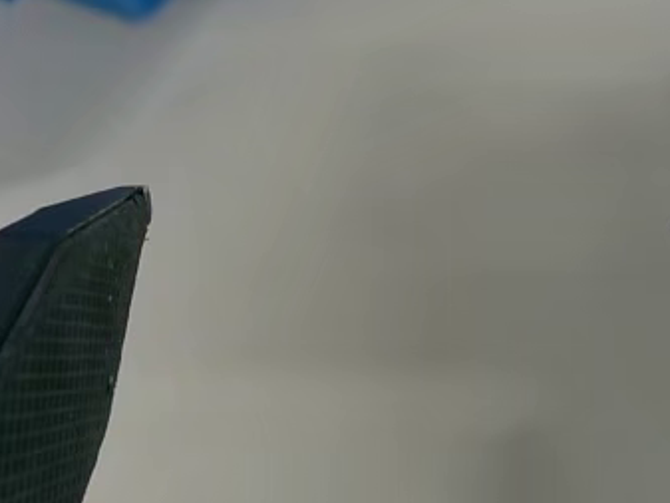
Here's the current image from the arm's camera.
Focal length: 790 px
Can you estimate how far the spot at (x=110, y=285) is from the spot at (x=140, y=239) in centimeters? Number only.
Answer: 1.4
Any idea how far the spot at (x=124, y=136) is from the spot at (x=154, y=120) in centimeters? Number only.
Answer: 0.8
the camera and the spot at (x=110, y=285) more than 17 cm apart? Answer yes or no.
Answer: no
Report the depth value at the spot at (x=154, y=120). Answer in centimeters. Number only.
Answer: 18.6
